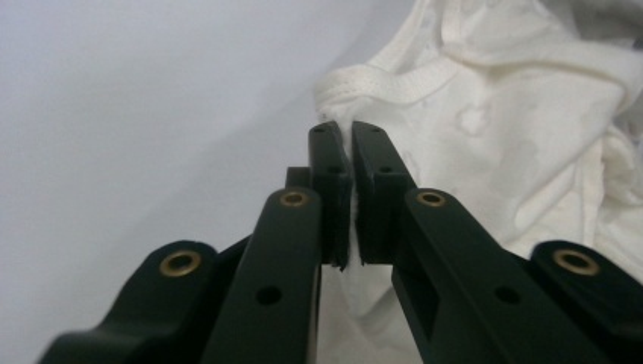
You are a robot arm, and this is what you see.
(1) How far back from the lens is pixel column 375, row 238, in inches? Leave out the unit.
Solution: 3.6
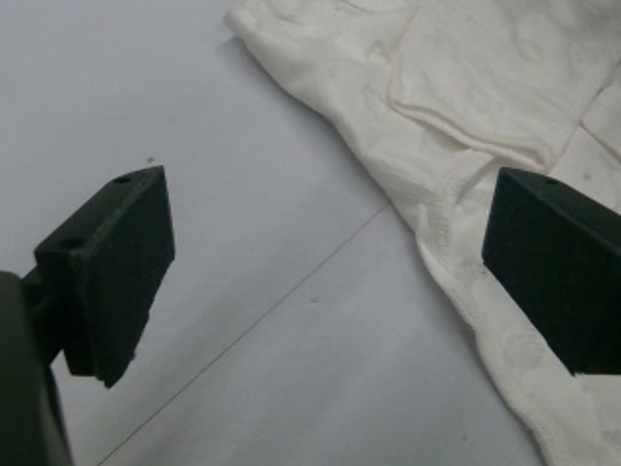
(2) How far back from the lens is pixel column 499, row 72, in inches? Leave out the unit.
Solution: 8.2
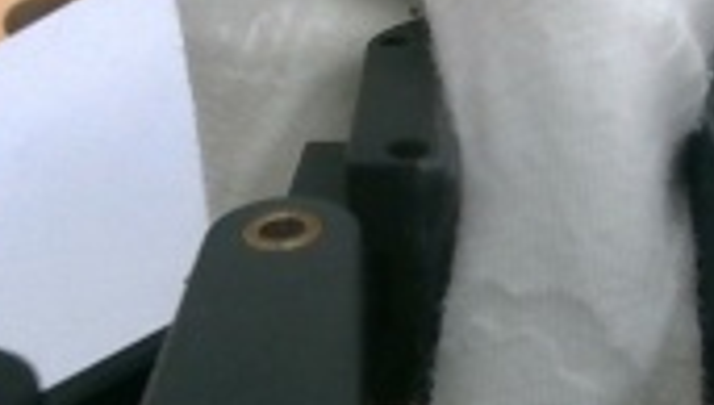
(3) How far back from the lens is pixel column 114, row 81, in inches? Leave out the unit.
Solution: 17.1
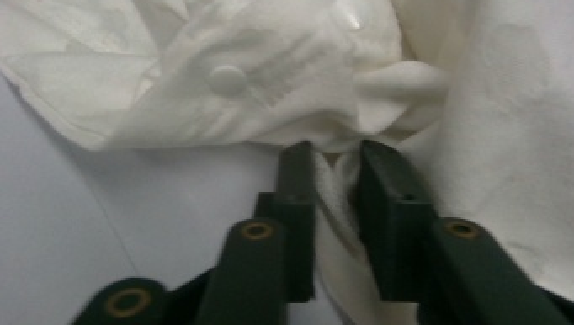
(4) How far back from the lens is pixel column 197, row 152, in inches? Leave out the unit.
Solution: 4.7
